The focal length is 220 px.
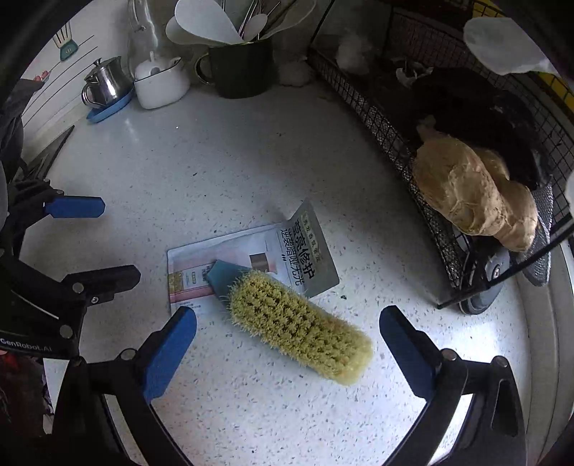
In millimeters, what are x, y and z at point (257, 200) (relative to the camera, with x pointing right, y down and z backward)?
(-26, -35, -174)

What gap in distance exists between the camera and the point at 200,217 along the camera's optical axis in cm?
16.6

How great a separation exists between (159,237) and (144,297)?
0.05 metres

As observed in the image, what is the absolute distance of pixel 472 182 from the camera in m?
0.09

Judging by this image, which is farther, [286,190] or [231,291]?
[286,190]

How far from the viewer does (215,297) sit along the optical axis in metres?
0.14

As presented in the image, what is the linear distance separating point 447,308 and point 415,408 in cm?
8.3

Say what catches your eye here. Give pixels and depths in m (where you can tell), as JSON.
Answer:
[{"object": "wire rack", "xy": [413, 143]}, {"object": "scrub brush", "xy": [300, 328], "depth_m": 0.113}, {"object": "flat wrapper", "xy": [251, 261], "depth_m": 0.150}]

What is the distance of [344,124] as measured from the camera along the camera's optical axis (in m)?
0.23

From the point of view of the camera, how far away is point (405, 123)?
0.18 metres

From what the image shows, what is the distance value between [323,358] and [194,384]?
0.280 ft

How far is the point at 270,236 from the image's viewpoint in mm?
160

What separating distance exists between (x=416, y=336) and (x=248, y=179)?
0.17 metres

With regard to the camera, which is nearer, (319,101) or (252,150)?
(252,150)

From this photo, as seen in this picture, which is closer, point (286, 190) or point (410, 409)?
point (410, 409)

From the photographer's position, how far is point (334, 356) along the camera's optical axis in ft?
0.35

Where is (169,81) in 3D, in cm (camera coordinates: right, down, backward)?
(-17.8, -24.3, -22.3)

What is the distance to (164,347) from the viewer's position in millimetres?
71
